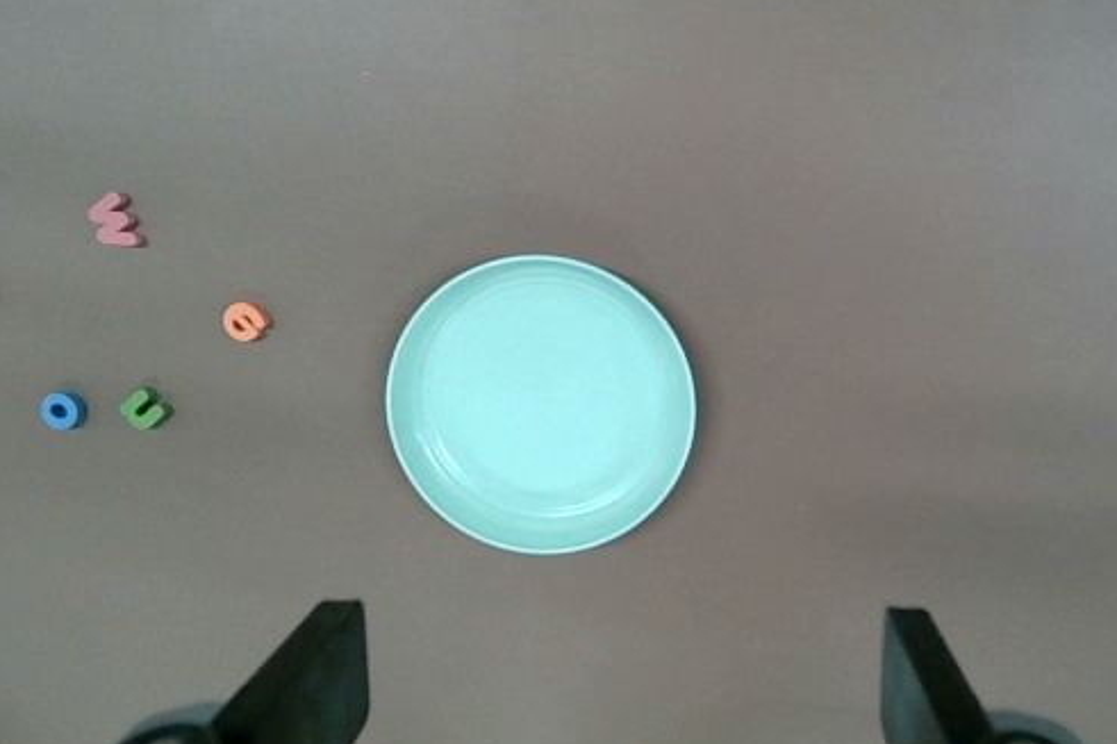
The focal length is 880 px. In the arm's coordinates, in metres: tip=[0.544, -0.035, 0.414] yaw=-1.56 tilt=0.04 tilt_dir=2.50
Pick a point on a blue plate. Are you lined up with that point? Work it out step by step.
Blue plate: pixel (540, 387)
Where the gripper would land: (681, 306)
Offset right in the image ≈ -0.094 m
Offset up in the image ≈ -0.053 m
Image right, in the arm's axes = (cos(yaw), sin(yaw)) = (cos(-1.56), sin(-1.56)) = (0.011, -1.000)
Image up, in the arm's axes = (-sin(yaw), cos(yaw)) = (1.000, 0.011)
Move = offset right · image right + offset up · image up = -0.094 · (0.011, -1.000) + (-0.053) · (1.000, 0.011) = (-0.054, 0.093) m
Target = tip + move = (0.544, -0.035) + (-0.054, 0.093) = (0.490, 0.058) m
Length of the move = √((-0.054)² + 0.093²) = 0.108 m
Lined up (within 0.02 m)? 0.108 ≥ 0.02, so no
